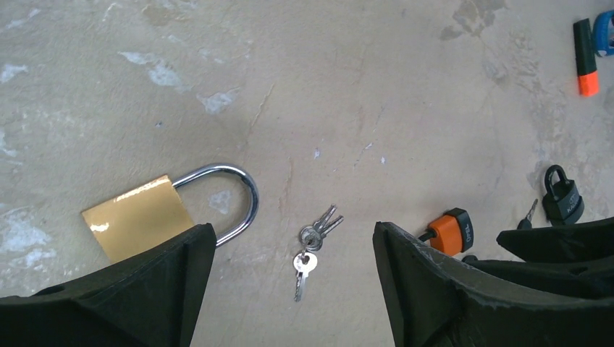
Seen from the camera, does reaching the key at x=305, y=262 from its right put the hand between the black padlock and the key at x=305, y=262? Yes
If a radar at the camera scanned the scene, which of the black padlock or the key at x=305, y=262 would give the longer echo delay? The black padlock
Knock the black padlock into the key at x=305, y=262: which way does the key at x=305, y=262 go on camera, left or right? Left
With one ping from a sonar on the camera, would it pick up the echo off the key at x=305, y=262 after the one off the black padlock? No
